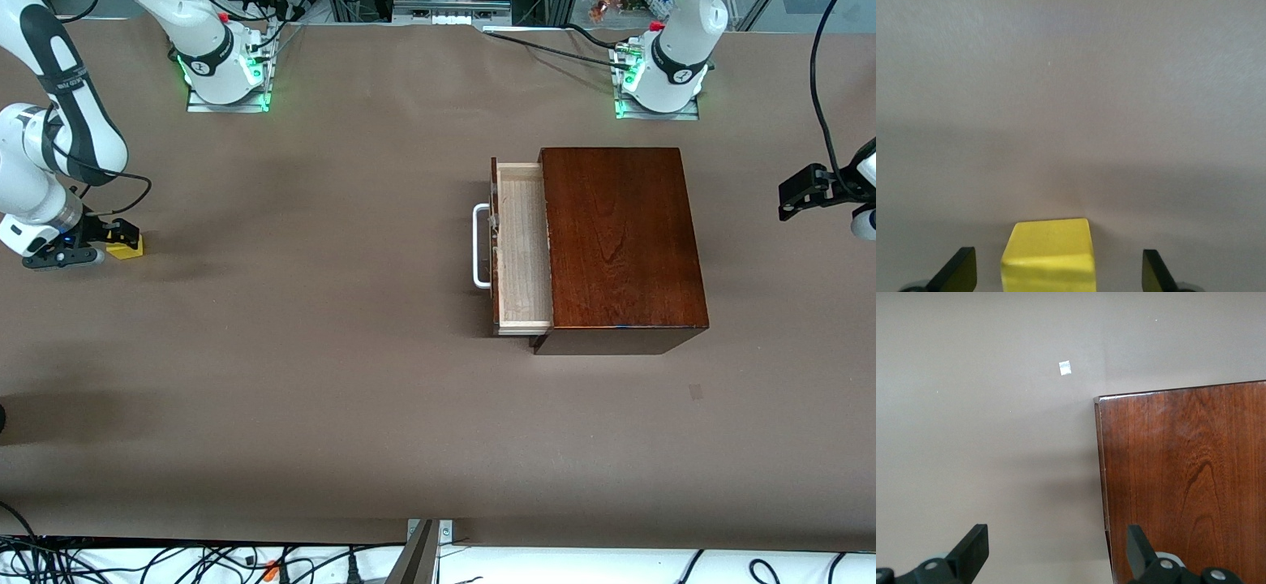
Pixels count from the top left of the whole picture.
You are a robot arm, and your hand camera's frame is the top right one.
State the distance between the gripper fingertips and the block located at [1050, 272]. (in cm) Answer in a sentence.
The straight-line distance between the gripper tips and the block located at [1050, 272] is 1.8 centimeters.
